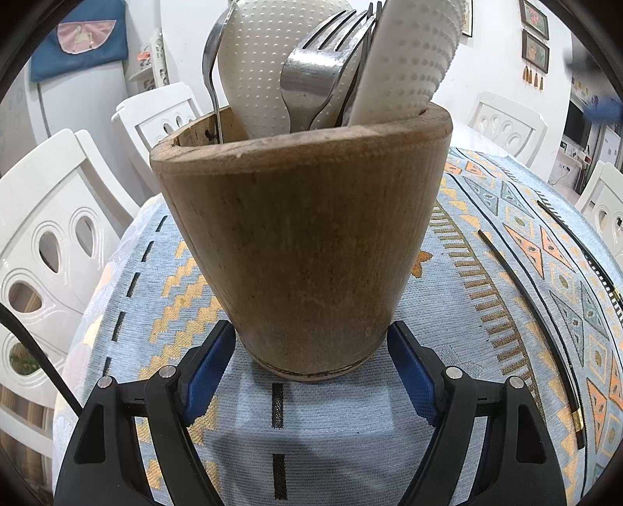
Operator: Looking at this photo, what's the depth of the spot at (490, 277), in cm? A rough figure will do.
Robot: 16 centimeters
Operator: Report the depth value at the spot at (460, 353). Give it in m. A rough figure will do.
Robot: 0.12 meters
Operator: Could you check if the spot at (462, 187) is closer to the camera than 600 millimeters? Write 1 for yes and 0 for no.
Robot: 1
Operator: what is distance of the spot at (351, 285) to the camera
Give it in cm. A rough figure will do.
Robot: 6 centimeters
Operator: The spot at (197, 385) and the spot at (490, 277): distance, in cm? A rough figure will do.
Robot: 21 centimeters
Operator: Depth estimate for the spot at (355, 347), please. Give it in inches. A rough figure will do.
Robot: 4 inches
